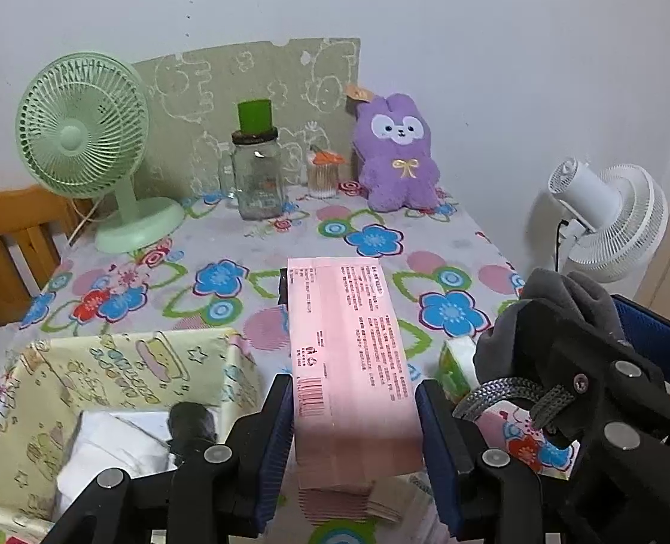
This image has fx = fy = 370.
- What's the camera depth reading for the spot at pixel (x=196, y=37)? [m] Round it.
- roughly 0.52 m
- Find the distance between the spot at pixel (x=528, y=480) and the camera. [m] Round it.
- roughly 0.06 m
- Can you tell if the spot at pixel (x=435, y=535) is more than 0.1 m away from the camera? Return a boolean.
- true
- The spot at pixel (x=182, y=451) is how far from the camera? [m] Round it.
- roughly 0.21 m
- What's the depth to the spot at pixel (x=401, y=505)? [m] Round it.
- roughly 0.22 m
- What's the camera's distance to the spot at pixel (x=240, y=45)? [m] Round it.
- roughly 0.55 m
